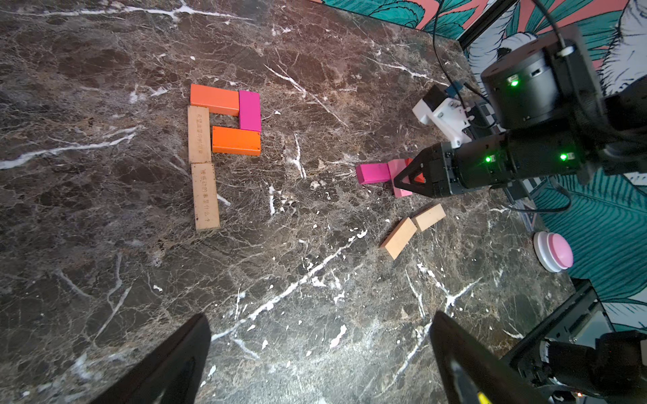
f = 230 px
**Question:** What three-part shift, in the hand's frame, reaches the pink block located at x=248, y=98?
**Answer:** 0.100 meters to the left, 0.057 meters up and 0.287 meters forward

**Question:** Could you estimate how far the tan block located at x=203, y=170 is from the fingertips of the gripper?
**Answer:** 0.236 meters

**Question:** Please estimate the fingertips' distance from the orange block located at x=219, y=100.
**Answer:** 0.302 meters

